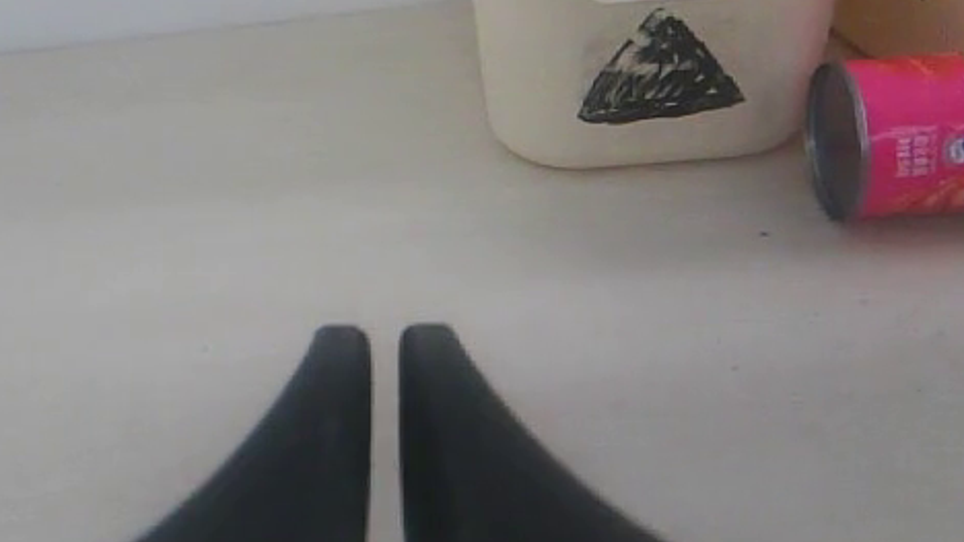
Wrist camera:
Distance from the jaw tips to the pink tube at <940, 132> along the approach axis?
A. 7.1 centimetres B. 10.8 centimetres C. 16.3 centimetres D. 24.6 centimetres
D
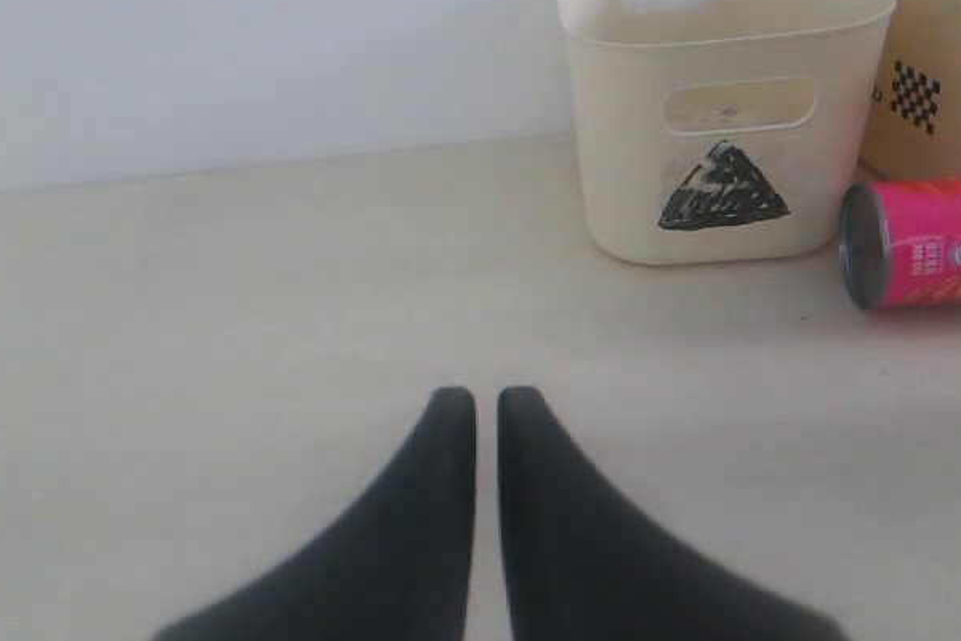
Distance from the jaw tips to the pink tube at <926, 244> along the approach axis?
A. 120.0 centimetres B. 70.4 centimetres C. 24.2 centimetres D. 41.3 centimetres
C
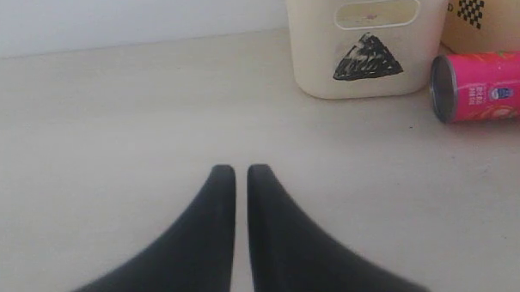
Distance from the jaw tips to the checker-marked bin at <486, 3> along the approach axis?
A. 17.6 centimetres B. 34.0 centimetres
B
